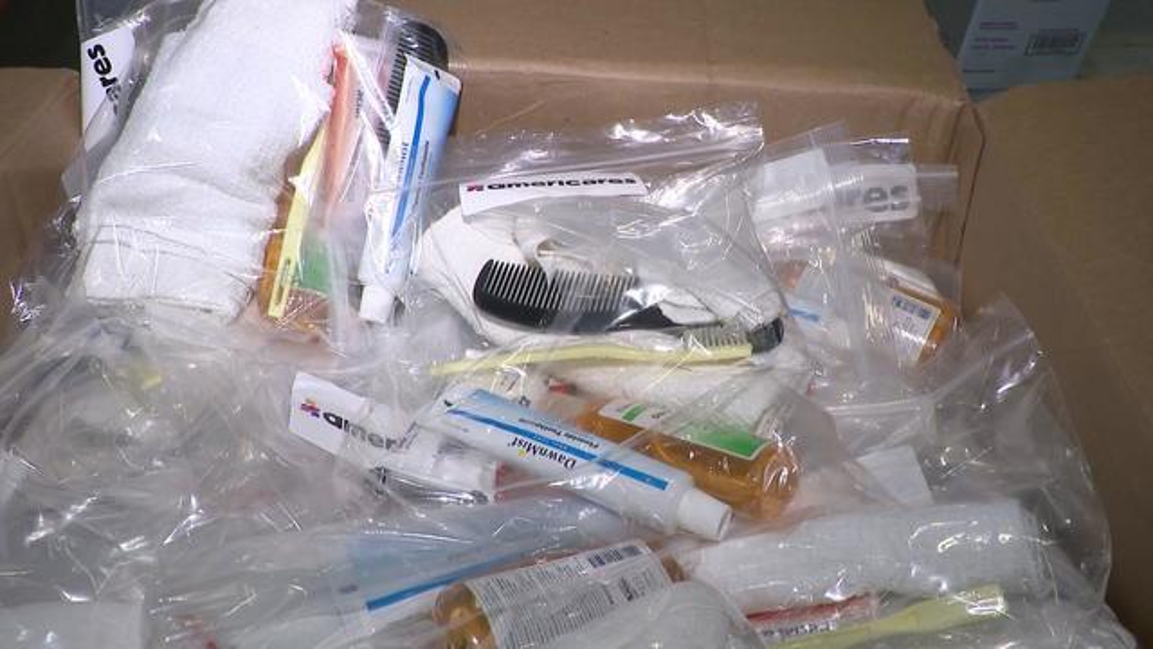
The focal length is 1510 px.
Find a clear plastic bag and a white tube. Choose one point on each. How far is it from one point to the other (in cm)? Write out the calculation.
Clear plastic bag: at (851, 256), depth: about 80.8 cm
White tube: at (584, 462), depth: about 68.3 cm
Gap in the image plane: about 17.3 cm
Depth gap = 80.8 - 68.3 = 12.5 cm
Total distance = sqrt(gap in the image plane^2 + depth gap^2) = sqrt(17.3^2 + 12.5^2) = 21.3 cm
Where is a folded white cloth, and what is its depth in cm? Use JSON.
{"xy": [878, 556], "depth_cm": 66.6}
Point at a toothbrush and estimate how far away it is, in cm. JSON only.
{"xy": [618, 352], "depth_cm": 72.4}
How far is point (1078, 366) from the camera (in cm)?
72.5
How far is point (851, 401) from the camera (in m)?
0.761
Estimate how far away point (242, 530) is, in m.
0.703
